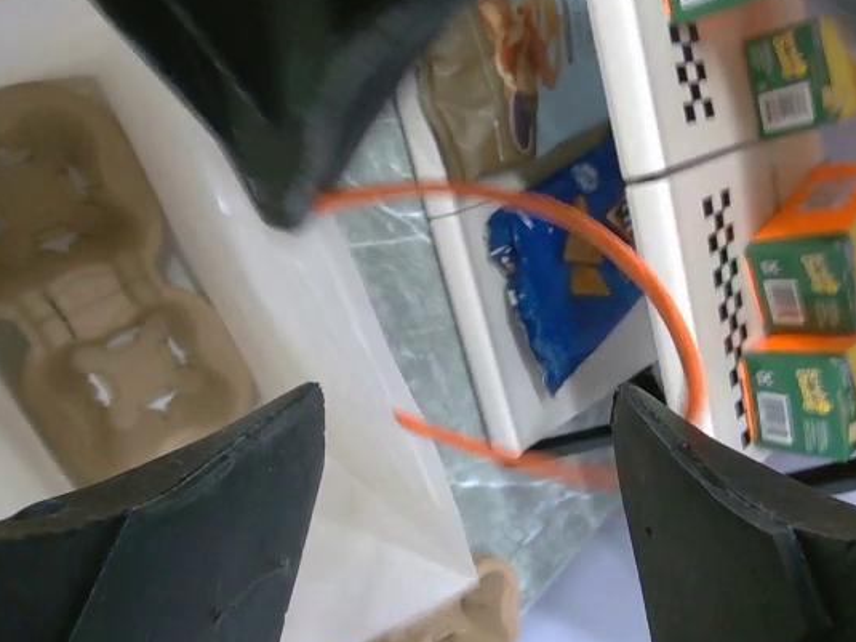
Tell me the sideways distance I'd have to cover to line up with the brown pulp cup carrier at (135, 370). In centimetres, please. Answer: Left 20.7 cm
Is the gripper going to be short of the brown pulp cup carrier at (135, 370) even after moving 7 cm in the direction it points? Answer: Yes
